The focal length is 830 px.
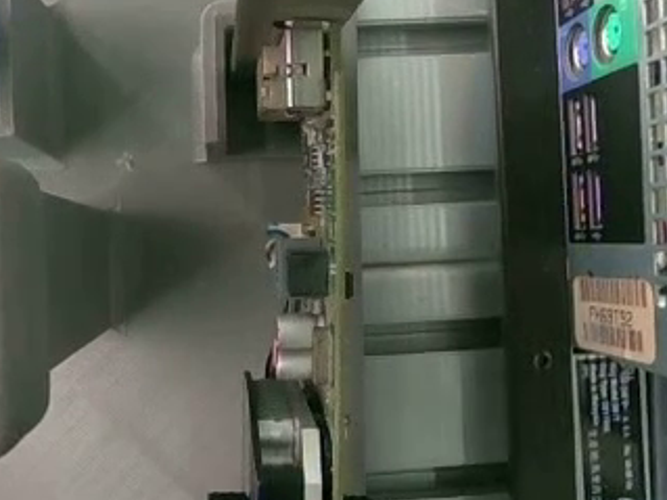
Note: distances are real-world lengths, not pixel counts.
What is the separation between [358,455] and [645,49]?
12.0cm

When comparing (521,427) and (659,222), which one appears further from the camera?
(521,427)

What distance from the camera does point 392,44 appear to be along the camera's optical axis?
224mm

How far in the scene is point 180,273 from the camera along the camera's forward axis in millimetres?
211

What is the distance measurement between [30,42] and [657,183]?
0.449ft

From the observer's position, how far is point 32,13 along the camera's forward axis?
0.598ft

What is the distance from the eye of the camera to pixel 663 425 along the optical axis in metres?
0.21

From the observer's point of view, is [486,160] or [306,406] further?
[486,160]

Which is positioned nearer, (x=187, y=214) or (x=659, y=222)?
(x=659, y=222)

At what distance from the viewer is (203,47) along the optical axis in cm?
17.3

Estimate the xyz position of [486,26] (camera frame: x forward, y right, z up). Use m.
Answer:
(0.226, 0.040, 0.060)

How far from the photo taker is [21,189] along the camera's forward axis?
0.258 ft

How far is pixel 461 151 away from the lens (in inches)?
8.89

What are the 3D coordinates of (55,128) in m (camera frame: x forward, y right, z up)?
(0.200, -0.069, 0.030)

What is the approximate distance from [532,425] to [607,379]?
22mm

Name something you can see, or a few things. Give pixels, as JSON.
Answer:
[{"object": "gpu", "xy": [320, 235]}]

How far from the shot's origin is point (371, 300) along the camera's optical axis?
0.735 ft

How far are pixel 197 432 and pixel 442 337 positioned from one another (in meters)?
0.07
